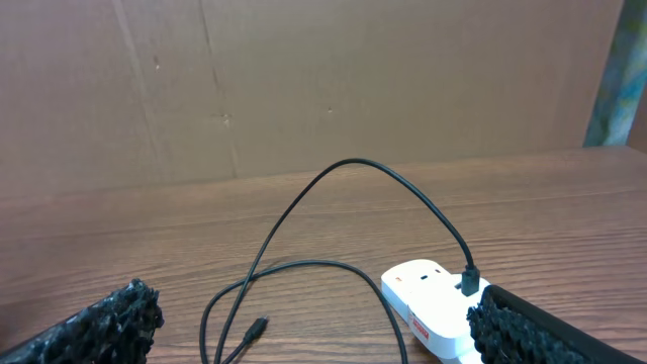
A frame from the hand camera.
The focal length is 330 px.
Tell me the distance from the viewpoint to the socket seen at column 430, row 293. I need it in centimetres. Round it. around 26 centimeters
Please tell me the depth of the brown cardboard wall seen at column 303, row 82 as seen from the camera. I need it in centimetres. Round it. around 58 centimeters
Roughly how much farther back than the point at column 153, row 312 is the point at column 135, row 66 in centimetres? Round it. around 48 centimeters
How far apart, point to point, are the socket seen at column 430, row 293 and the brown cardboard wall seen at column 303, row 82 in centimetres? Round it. around 43 centimeters
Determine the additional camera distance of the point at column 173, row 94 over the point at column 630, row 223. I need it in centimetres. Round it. around 19 centimeters
